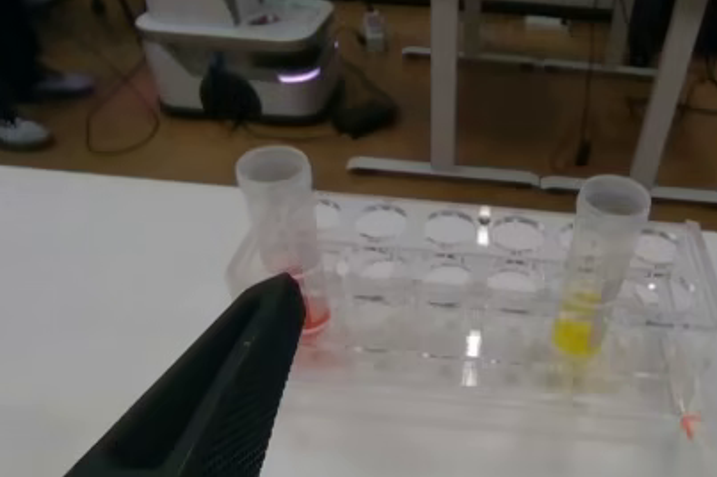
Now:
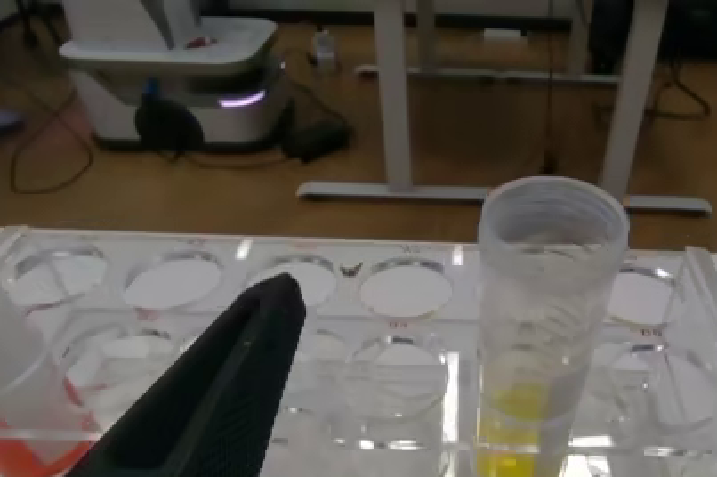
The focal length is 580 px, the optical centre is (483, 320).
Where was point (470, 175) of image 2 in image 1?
[508, 157]
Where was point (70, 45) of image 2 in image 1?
[145, 17]
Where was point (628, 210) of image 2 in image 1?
[654, 200]
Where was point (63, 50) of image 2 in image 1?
[139, 22]
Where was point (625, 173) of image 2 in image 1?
[654, 165]
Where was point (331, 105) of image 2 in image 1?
[379, 84]
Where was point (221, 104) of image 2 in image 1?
[279, 79]
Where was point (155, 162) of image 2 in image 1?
[216, 131]
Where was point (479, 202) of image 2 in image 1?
[516, 185]
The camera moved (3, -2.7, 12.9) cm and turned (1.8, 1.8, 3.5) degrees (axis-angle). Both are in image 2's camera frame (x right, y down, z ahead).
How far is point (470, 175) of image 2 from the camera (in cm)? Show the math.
In image 1: (508, 157)
Lens distortion: small
Corrected for the turn = (508, 157) rotated by (-1.8, -1.8, -3.5) degrees = (480, 176)
Shift in x = 480 - 470 = 10 px
Pixels from centre = 480 - 483 = -3 px
Depth = (focal length × move right - pixels from centre × move ahead) / shift = (580 × 3 - (-3) × 12.9) / 10 = (1740 - (-38.7)) / 10 = 1778.7 / 10 = 177.9 cm
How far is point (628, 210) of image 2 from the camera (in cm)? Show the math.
In image 1: (654, 200)
Lens distortion: small
Corrected for the turn = (654, 200) rotated by (-1.8, -1.8, -3.5) degrees = (626, 210)
Shift in x = 626 - 628 = -2 px, too small to triangulate
Depth by eye ≈ 165.2 cm
